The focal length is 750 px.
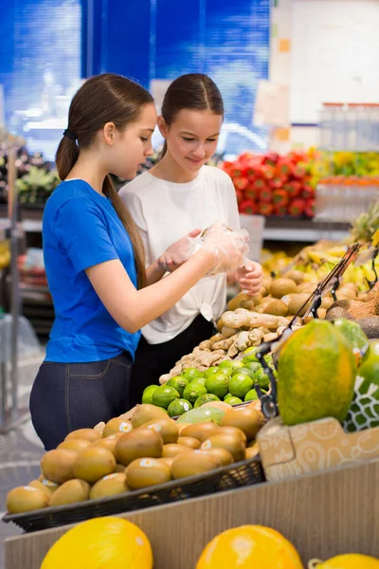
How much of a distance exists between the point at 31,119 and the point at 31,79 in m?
2.42

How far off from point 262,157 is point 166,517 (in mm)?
5326

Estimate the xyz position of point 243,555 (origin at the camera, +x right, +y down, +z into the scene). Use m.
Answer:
(0.07, 0.37, 1.02)

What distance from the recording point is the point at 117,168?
205 centimetres

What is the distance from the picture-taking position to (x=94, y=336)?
6.68 feet

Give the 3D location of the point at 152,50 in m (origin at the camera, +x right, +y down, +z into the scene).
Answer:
(-0.51, -3.18, 10.16)

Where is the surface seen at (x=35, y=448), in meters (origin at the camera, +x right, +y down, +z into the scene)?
(-0.92, 0.98, 4.47)

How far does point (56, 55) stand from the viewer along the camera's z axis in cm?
1030

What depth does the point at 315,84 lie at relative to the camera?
914 centimetres

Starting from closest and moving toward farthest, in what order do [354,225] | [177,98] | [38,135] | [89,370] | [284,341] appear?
1. [284,341]
2. [89,370]
3. [177,98]
4. [354,225]
5. [38,135]

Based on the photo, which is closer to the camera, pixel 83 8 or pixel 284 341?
pixel 284 341

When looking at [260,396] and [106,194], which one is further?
[106,194]

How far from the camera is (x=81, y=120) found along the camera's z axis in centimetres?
205

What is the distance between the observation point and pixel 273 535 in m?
1.06

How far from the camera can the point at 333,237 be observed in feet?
18.2

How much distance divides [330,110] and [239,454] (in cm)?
484

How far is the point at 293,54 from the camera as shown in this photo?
9.14m

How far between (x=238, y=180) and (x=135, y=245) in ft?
12.8

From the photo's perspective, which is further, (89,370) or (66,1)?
(66,1)

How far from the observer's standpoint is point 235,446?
4.01 feet

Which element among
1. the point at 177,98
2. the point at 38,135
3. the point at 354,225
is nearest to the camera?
the point at 177,98

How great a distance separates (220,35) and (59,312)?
28.3 feet

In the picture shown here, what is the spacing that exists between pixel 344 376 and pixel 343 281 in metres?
1.85
